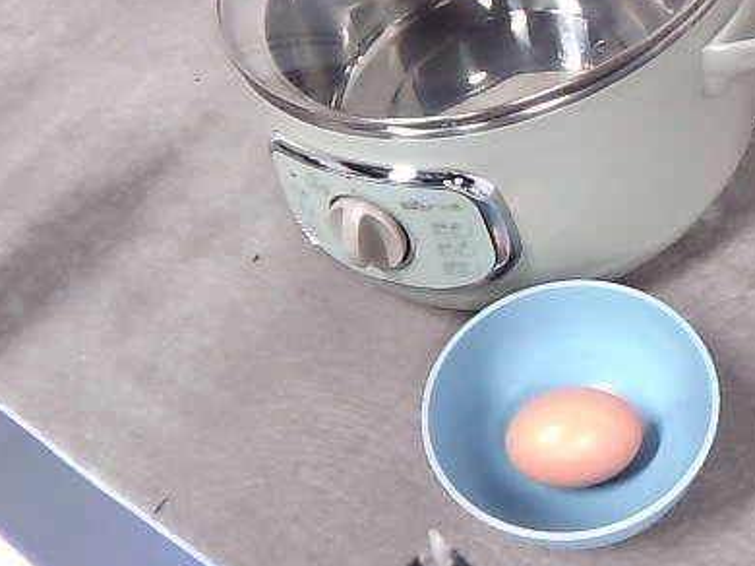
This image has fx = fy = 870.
width of the brown egg?
a: 3.2cm
b: 10.7cm
c: 5.8cm
d: 19.8cm
Answer:
c
how far away is the brown egg at x=575, y=437 from the plate at x=463, y=363
a: 9.0cm
b: 5.9cm
c: 13.9cm
d: 21.4cm
Answer:
b
